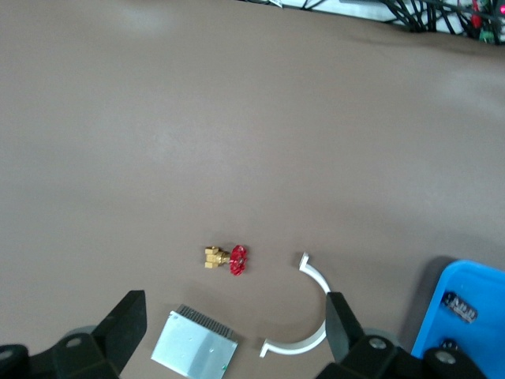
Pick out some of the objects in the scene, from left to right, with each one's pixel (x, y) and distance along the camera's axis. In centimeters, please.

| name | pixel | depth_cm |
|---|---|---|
| silver metal heat sink | [191, 343] | 53.5 |
| brass valve | [215, 257] | 53.8 |
| white curved plastic part | [304, 346] | 53.4 |
| blue plastic bin | [482, 287] | 51.5 |

